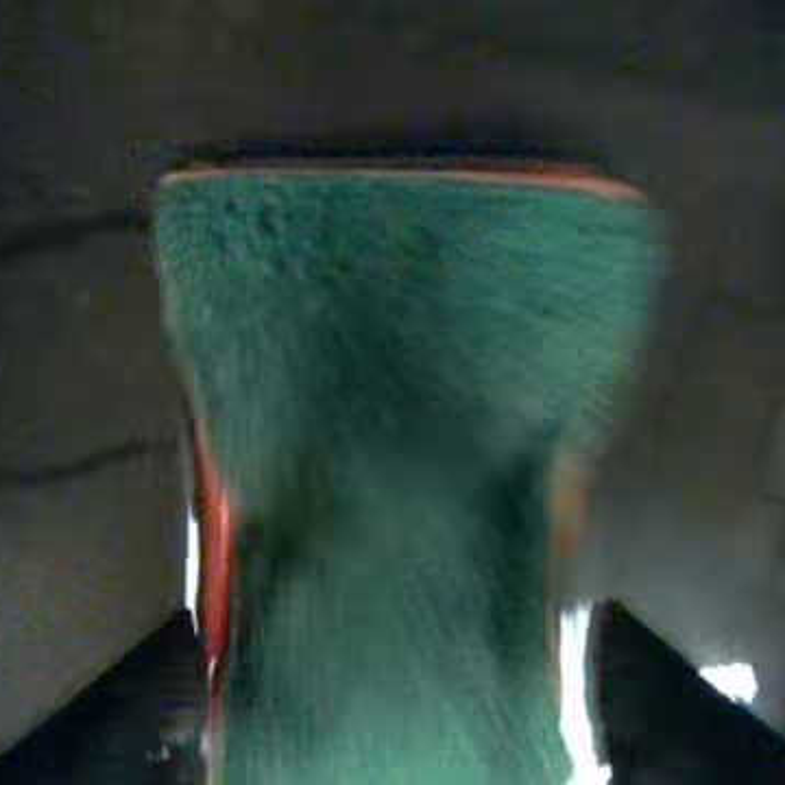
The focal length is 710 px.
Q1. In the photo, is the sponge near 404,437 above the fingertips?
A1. yes

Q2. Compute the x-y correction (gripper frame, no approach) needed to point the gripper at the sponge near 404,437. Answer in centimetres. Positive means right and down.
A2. 0.1, -2.2

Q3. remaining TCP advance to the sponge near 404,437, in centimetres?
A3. 1.8

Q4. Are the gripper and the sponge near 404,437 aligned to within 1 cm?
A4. no

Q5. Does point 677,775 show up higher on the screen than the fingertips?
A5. no

